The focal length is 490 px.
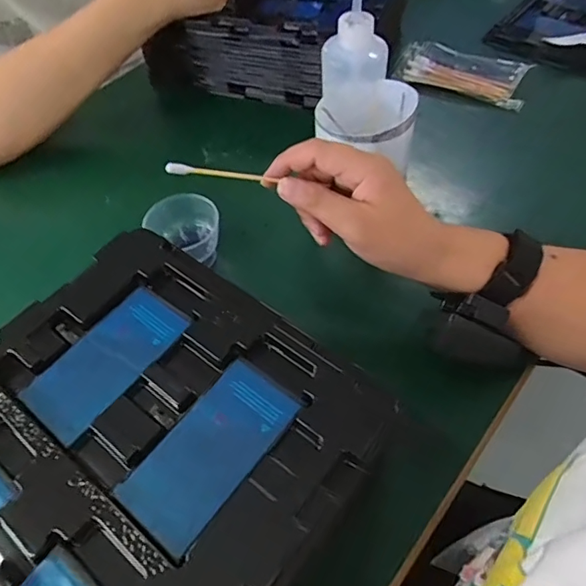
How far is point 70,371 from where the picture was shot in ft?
0.954

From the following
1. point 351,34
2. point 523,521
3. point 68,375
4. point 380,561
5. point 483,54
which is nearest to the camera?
point 523,521

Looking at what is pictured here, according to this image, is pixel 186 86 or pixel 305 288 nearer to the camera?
pixel 305 288

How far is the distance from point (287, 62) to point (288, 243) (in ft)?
0.708

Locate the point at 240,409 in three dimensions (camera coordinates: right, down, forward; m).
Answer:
(-0.029, 0.064, 0.269)

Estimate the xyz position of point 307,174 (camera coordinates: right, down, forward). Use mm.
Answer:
(10, -82, 341)

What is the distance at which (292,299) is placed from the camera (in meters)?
0.455

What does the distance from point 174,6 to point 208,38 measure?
49 millimetres

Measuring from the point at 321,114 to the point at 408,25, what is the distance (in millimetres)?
441

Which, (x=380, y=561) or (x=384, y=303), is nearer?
(x=380, y=561)

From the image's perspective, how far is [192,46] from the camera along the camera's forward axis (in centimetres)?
56.1

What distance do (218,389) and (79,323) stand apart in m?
0.103

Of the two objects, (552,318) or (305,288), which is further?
(305,288)

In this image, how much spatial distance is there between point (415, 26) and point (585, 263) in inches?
22.57

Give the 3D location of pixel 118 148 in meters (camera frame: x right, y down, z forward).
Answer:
(-0.216, -0.179, 0.610)

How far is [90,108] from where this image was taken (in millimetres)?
597

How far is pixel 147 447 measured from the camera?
261 mm

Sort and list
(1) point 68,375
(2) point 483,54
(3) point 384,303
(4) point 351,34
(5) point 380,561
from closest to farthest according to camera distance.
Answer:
(1) point 68,375 < (5) point 380,561 < (3) point 384,303 < (4) point 351,34 < (2) point 483,54

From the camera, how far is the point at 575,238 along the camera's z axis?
80.0cm

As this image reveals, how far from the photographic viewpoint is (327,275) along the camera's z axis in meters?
0.430

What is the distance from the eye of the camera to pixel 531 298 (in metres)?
0.343

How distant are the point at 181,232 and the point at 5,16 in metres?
0.400

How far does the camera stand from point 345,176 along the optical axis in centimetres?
32.2
